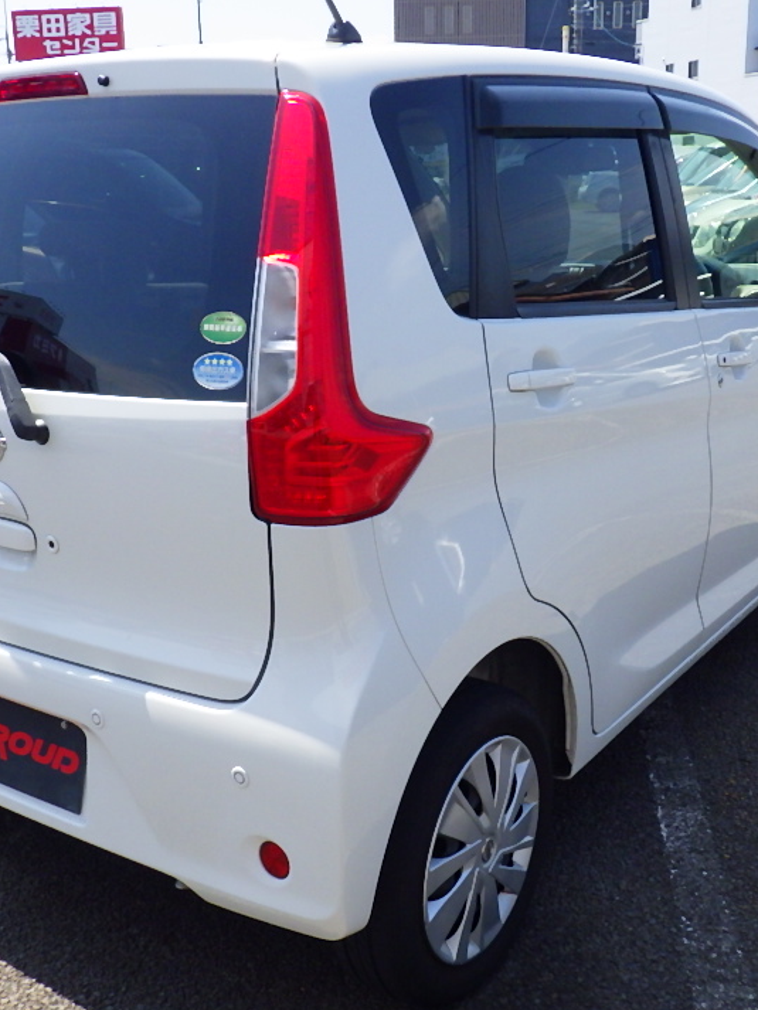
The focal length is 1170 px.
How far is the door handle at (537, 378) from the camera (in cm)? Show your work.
Edge pixels: (507, 382), (576, 377)
Actual size ≈ 11.1 cm
Size in the image = √((576 − 507)² + (382 − 377)²) = 69 px
Distance = focal length × actual size ÷ size in the image = 1170 × 11.1 ÷ 69 = 188.2 cm
